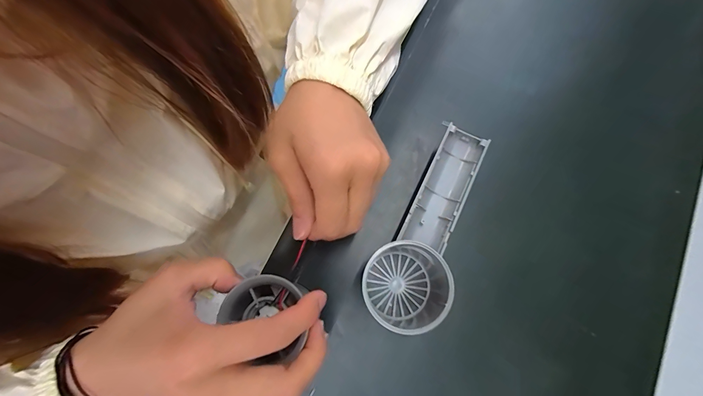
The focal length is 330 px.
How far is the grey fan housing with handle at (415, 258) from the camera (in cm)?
23.8
